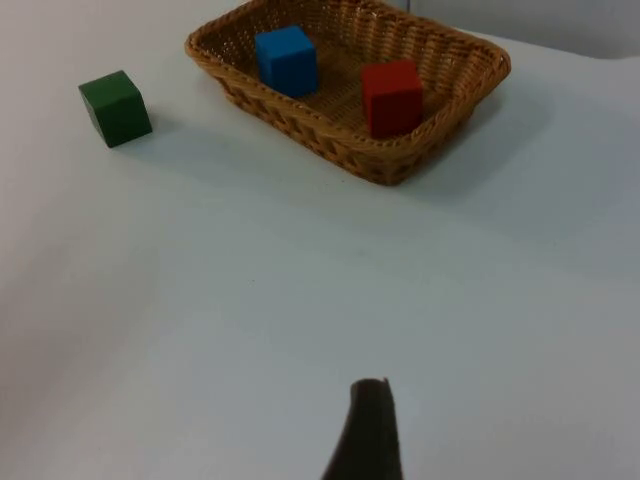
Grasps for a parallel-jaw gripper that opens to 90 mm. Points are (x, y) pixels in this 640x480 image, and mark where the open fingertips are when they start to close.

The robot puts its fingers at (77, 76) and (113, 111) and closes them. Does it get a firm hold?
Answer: No

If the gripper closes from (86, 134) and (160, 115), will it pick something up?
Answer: Yes

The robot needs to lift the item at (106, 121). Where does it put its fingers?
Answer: [[84, 126], [149, 102]]

